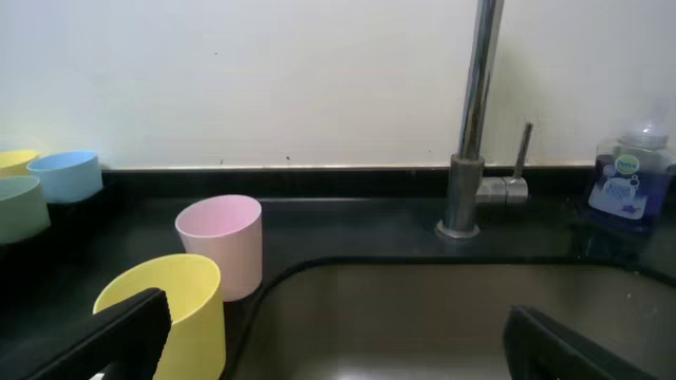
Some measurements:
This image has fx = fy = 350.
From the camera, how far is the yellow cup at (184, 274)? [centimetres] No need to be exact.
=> 26 centimetres
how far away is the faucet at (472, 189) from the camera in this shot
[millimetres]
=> 378 millimetres
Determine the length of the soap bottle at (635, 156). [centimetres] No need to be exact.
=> 13 centimetres
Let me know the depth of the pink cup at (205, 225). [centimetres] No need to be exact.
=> 33 centimetres
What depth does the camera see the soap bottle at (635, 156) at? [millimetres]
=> 401 millimetres
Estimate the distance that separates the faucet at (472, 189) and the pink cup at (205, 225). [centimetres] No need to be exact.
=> 28 centimetres
